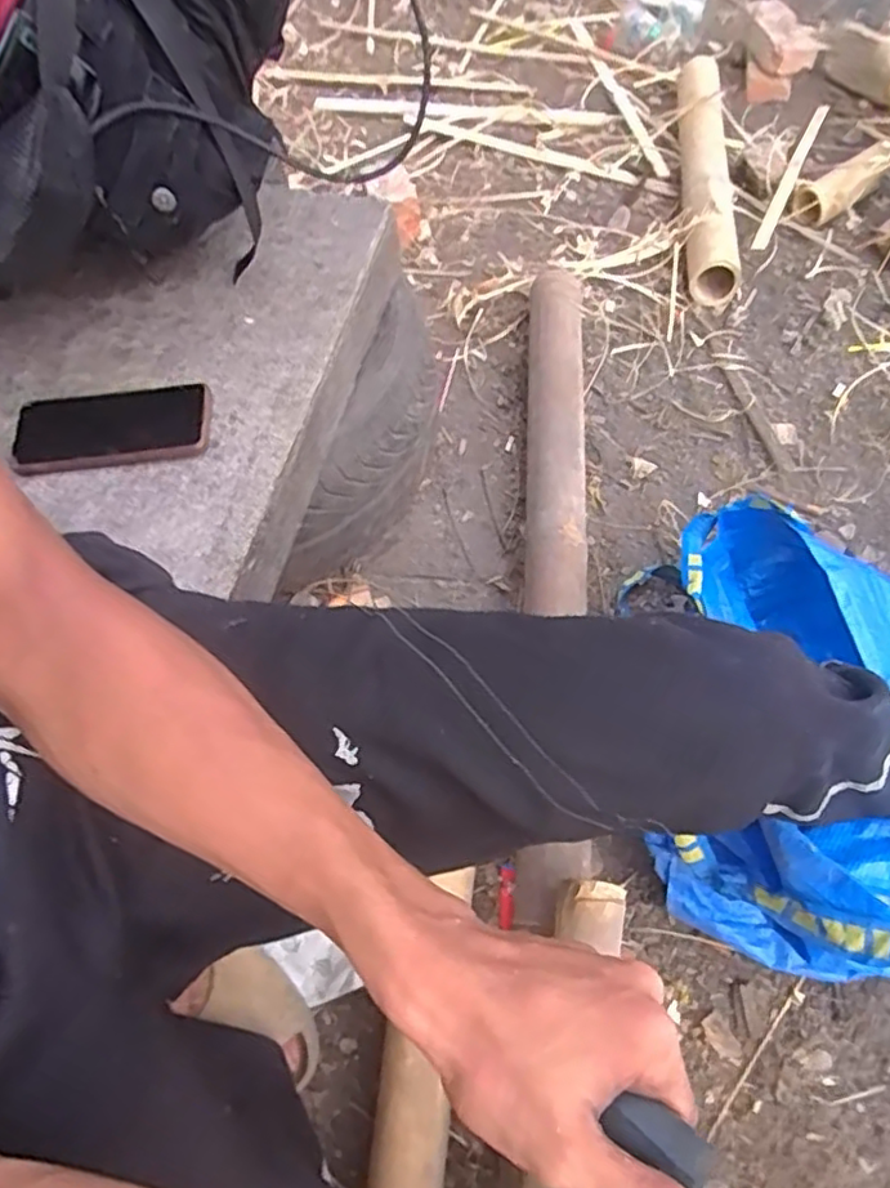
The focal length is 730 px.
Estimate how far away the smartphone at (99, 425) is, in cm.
62.2
